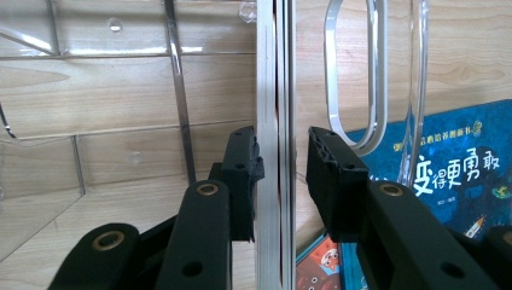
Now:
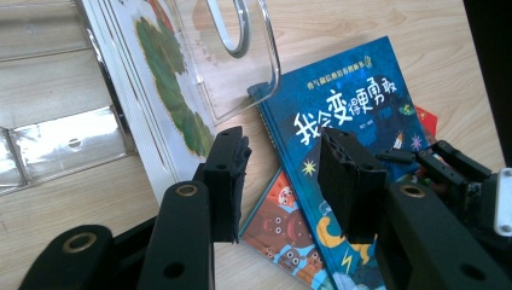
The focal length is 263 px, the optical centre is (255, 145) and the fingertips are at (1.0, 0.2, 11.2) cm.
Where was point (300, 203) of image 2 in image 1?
[342, 269]
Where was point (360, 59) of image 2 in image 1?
[468, 124]
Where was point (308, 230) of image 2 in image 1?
out of view
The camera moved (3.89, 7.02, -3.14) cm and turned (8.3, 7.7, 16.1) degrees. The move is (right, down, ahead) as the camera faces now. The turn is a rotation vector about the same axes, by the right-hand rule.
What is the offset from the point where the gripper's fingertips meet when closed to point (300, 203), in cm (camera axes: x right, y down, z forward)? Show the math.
Same point in image 1: (342, 269)
Lens distortion: small
With the camera's turn undone = (342, 269) rotated by (-8.3, -7.7, -16.1) degrees = (346, 286)
Disparity in y = 286 - 203 = 83 px
Pixels from centre = 286 - 145 = 141 px
Depth = (focal length * move down - pixels from centre * move ahead) / disparity = (263 * 7.02 - 141 * (-3.14)) / 83 = (1846.26 - (-442.74)) / 83 = 2289 / 83 = 27.6 cm
Right of the camera ~ 4.6 cm
Down from the camera ~ 6.2 cm
From the fingertips = (right, down, depth) - fingertips = (4.6, 6.2, 27.6) - (1.0, 0.2, 11.2) = (3.6, 6.0, 16.4) cm
Between the fingers? no
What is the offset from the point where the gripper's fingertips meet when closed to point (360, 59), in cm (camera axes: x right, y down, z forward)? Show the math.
Same point in image 1: (468, 124)
Lens distortion: small
With the camera's turn undone = (468, 124) rotated by (-8.3, -7.7, -16.1) degrees = (405, 114)
Disparity in y = 114 - 59 = 55 px
Pixels from centre = 114 - 145 = -31 px
Depth = (focal length * move down - pixels from centre * move ahead) / disparity = (263 * 7.02 - (-31) * (-3.14)) / 55 = (1846.26 - 97.34) / 55 = 1748.92 / 55 = 31.8 cm
Right of the camera = (x - centre x) * depth / focal length = (360 - 255) * 31.8 / 263 = 12.7 cm
Down from the camera = (y - centre y) * depth / focal length = (59 - 145) * 31.8 / 263 = -10.4 cm
From the fingertips = (right, down, depth) - fingertips = (12.7, -10.4, 31.8) - (1.0, 0.2, 11.2) = (11.7, -10.6, 20.6) cm
Between the fingers? no
